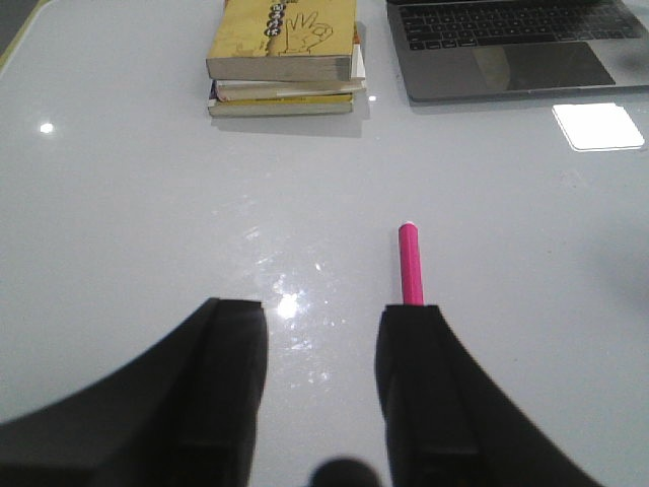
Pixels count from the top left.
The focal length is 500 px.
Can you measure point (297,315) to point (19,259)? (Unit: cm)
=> 24.2
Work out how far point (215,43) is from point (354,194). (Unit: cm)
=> 21.6
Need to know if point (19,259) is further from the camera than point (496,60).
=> no
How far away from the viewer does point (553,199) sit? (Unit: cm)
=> 44.4
